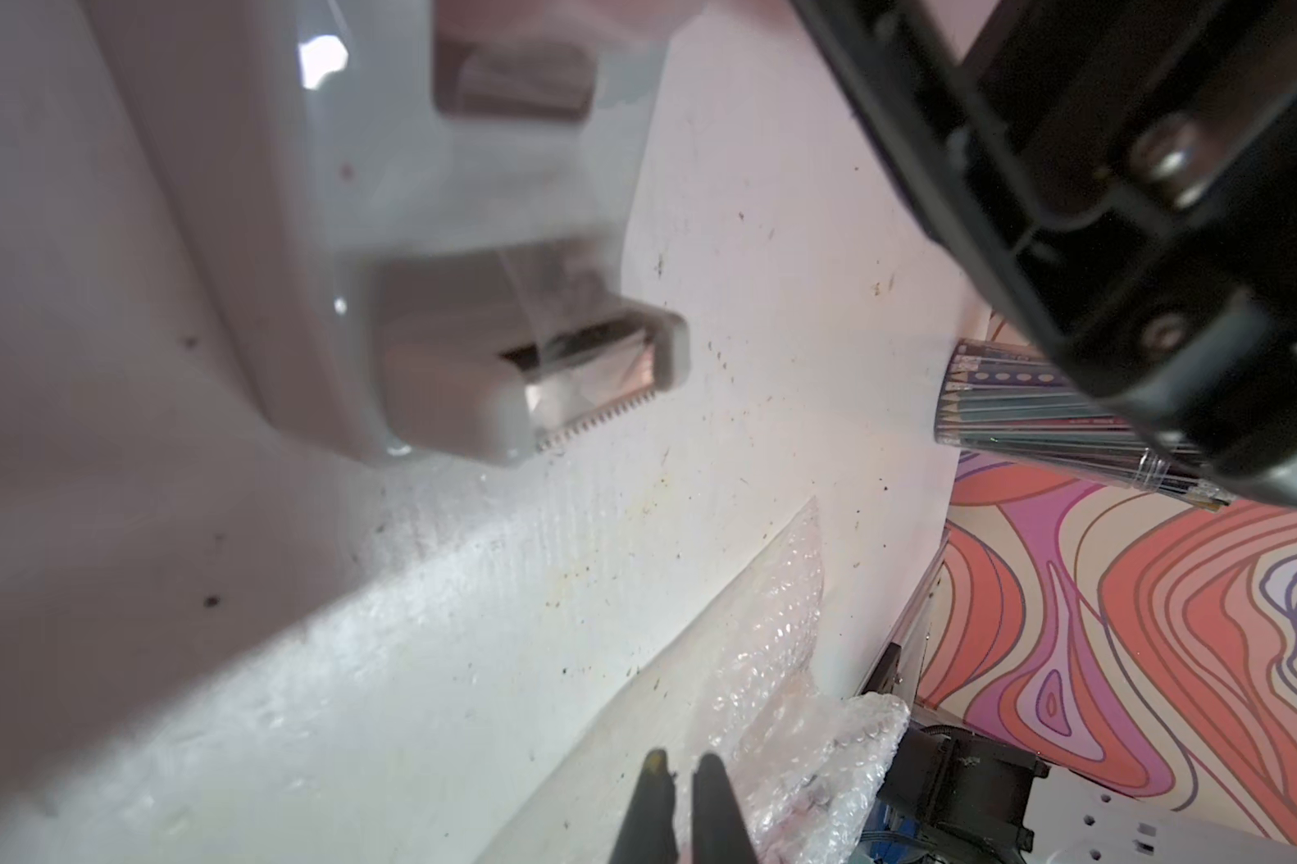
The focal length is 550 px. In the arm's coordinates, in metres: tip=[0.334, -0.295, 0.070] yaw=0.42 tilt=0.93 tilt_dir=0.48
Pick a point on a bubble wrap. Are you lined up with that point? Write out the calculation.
Bubble wrap: pixel (819, 761)
Where the gripper would land, going straight down: (492, 654)
Gap right in the image ≈ 0.127 m
Gap up in the image ≈ -0.128 m
Image right, in the arm's axes = (cos(yaw), sin(yaw)) = (cos(0.42), sin(0.42)) = (0.913, 0.408)
Image up, in the arm's axes = (-sin(yaw), cos(yaw)) = (-0.408, 0.913)
Move = gap right * image right + gap up * image up = 0.127 * (0.913, 0.408) + (-0.128) * (-0.408, 0.913) = (0.168, -0.065) m
Target = tip + move = (0.334, -0.295) + (0.168, -0.065) = (0.502, -0.360) m
Length of the move = sqrt(0.168^2 + (-0.065)^2) = 0.180 m
Lined up (within 0.02 m)? 0.180 >= 0.02, so no
